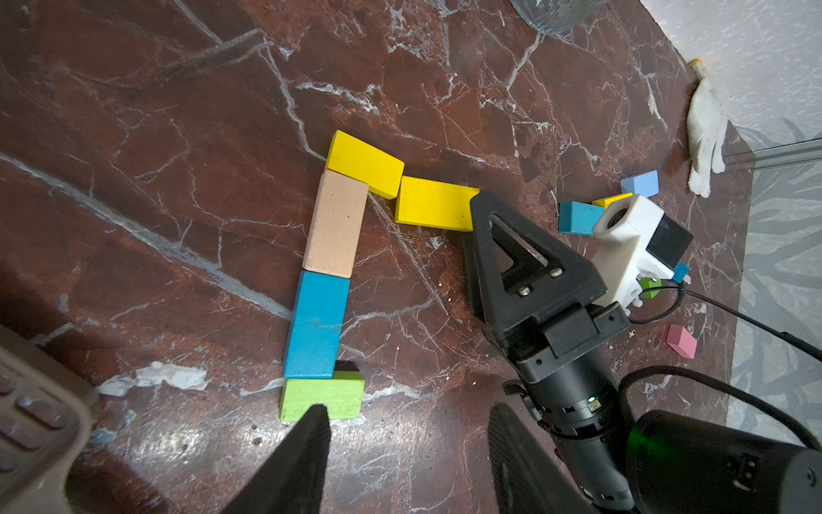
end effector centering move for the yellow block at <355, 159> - left by 3.5 cm; up by 5.5 cm
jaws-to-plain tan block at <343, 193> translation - left by 4.2 cm; up by 3.8 cm; forward by 11.9 cm
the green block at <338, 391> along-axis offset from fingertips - 6.7 cm
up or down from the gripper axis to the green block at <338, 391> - down
